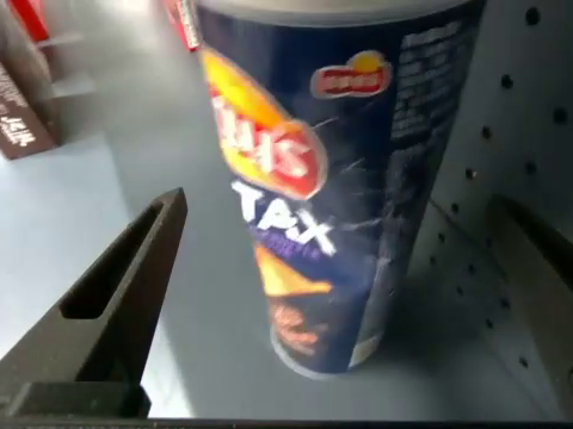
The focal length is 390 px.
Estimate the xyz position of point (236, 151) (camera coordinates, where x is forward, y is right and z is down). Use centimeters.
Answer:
(11.4, -1.4, -1.8)

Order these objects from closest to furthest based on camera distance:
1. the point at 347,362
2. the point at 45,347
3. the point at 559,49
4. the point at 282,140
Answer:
the point at 45,347
the point at 282,140
the point at 559,49
the point at 347,362

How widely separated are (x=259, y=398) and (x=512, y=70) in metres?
0.21

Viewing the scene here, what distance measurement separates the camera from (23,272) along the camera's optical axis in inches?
11.28

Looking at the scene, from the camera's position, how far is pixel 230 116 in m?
0.10

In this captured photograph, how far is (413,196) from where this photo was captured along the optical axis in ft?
0.37

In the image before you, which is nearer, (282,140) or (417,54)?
(417,54)

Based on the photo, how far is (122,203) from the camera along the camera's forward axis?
0.32 meters

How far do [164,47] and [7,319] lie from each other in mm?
329

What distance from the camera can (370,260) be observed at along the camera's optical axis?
0.432 ft

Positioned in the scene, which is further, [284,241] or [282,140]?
[284,241]

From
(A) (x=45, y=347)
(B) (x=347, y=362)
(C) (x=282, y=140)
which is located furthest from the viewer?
(B) (x=347, y=362)

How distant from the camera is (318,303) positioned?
158mm

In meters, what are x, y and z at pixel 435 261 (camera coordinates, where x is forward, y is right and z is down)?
(0.238, 0.093, 0.030)

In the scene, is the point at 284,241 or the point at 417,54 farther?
the point at 284,241

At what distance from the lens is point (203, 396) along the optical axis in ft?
0.76

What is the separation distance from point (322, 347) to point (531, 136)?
0.435 ft

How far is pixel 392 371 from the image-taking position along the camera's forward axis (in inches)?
8.98

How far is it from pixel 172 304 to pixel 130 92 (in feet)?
0.81

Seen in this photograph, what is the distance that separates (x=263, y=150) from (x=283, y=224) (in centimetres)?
3.1

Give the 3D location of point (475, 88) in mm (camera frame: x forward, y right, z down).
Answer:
(159, 80, -53)

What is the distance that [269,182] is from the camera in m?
0.11

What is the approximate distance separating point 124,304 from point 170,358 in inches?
7.16
